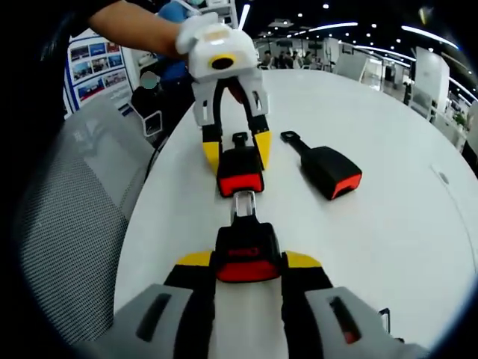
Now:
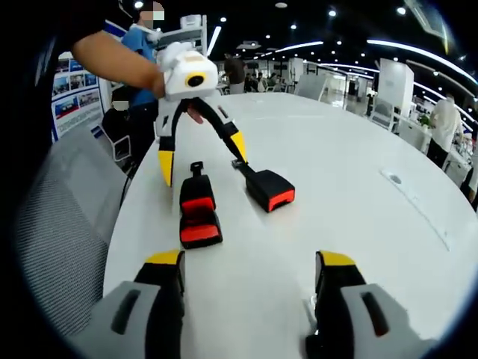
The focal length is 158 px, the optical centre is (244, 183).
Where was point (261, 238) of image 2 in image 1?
[321, 233]
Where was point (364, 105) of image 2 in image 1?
[401, 93]
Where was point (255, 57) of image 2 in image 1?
[289, 36]
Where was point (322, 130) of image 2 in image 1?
[370, 112]
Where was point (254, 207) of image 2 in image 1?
[312, 191]
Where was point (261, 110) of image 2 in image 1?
[303, 85]
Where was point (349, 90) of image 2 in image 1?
[386, 75]
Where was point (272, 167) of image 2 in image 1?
[329, 144]
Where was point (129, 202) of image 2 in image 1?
[156, 177]
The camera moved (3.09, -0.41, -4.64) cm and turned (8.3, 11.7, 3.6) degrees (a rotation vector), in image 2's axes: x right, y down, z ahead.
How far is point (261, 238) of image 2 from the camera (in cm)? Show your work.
In image 1: (321, 233)
Lens distortion: too large to triangulate
Depth by eye ~ 19.0 cm
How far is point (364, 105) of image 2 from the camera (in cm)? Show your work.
In image 1: (401, 93)
Lens distortion: too large to triangulate
Depth by eye ~ 368.1 cm
